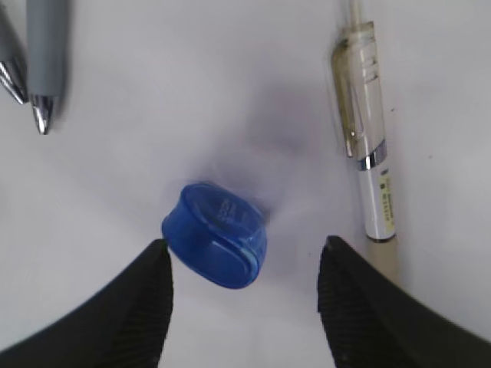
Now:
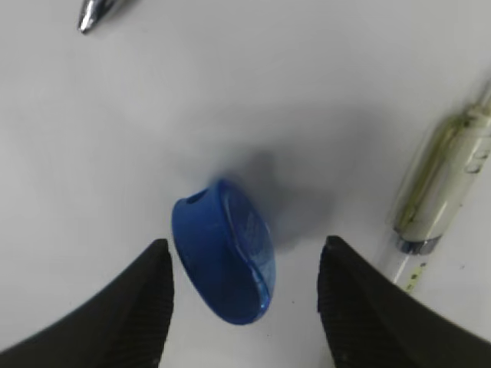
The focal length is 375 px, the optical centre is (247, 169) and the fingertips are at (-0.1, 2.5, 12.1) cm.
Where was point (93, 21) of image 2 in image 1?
[47, 121]
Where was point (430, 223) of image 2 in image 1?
[368, 136]
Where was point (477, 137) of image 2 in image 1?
[358, 51]
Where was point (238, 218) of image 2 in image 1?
[214, 208]
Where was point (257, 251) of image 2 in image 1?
[238, 228]
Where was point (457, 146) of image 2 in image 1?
[348, 66]
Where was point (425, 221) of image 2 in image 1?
[364, 136]
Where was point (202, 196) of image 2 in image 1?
[176, 209]
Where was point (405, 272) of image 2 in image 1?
[375, 186]
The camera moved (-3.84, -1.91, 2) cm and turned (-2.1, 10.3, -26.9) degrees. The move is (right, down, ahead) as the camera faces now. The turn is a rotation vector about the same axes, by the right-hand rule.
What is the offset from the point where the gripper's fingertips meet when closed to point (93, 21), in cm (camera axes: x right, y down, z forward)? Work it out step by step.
Match in image 1: (47, 121)
Lens distortion: small
Corrected for the turn = (47, 121) rotated by (2.1, -10.3, 26.9) degrees = (5, -12)
Disparity in x = 5 − 93 = -88 px
Pixels from centre = 5 − 247 = -242 px
Depth = (focal length × move right − pixels from centre × move ahead) ÷ disparity = (375 × (-3.84) − (-242) × 2) ÷ (-88) = (-1440 − (-484)) ÷ (-88) = -956 ÷ (-88) = 10.9 cm
Right of the camera = (x − centre x) × depth ÷ focal length = (93 − 247) × 10.9 ÷ 375 = -4.5 cm
Down from the camera = (y − centre y) × depth ÷ focal length = (21 − 169) × 10.9 ÷ 375 = -4.3 cm
From the fingertips = (right, down, depth) − fingertips = (-4.5, -4.3, 10.9) − (-0.1, 2.5, 12.1) = (-4.4, -6.8, -1.2) cm
Between the fingers? no
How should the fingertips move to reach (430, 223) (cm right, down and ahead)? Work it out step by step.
Match in image 1: (368, 136)
Lens distortion: small
Corrected for the turn = (368, 136) rotated by (2.1, -10.3, 26.9) degrees = (304, 165)
Disparity in x = 304 − 430 = -126 px
Pixels from centre = 304 − 247 = 57 px
Depth = (focal length × move right − pixels from centre × move ahead) ÷ disparity = (375 × (-3.84) − 57 × 2) ÷ (-126) = (-1440 − 114) ÷ (-126) = -1554 ÷ (-126) = 12.3 cm
Right of the camera = (x − centre x) × depth ÷ focal length = (430 − 247) × 12.3 ÷ 375 = 6.0 cm
Down from the camera = (y − centre y) × depth ÷ focal length = (223 − 169) × 12.3 ÷ 375 = 1.8 cm
From the fingertips = (right, down, depth) − fingertips = (6.0, 1.8, 12.3) − (-0.1, 2.5, 12.1) = (6.1, -0.7, 0.2) cm
Between the fingers? no
